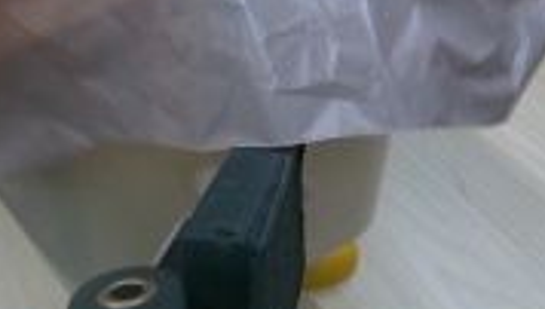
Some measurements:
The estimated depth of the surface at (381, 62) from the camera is 11.2 centimetres.
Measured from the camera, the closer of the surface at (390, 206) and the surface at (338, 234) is the surface at (338, 234).
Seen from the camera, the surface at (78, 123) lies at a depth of 11.6 centimetres.
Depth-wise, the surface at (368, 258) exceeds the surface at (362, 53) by 27.5 centimetres.
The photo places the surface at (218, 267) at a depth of 7.2 centimetres.
